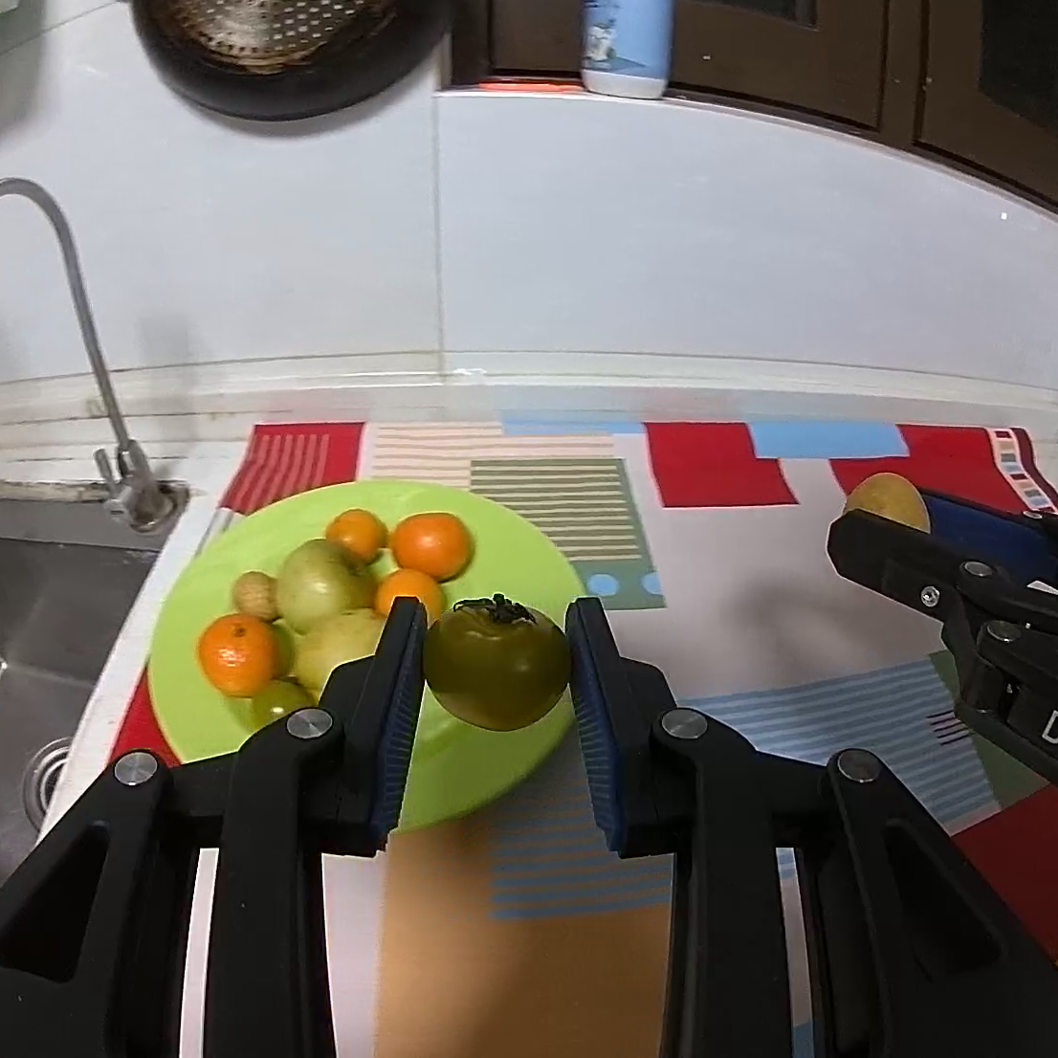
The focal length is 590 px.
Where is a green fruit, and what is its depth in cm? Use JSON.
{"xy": [494, 658], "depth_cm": 10.7}
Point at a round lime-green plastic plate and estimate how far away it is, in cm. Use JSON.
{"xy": [462, 766], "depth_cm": 22.0}
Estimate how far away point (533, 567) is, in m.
0.313
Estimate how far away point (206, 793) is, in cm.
6.3
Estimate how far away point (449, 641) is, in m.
0.110
